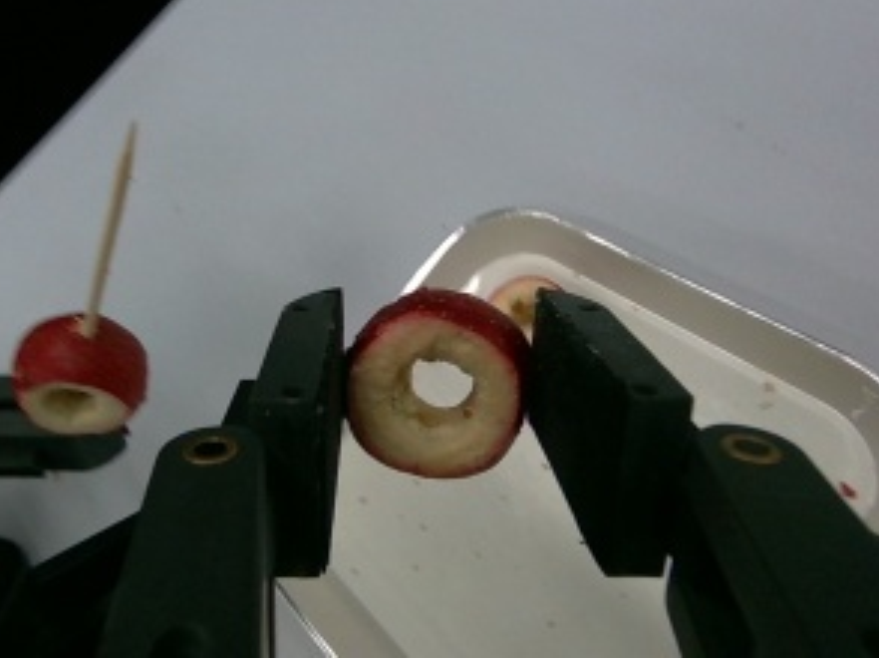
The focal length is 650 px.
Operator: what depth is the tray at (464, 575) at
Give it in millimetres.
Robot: 195 millimeters.
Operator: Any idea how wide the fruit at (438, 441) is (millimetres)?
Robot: 22 millimeters.
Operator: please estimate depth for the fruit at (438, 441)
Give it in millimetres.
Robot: 84 millimeters.
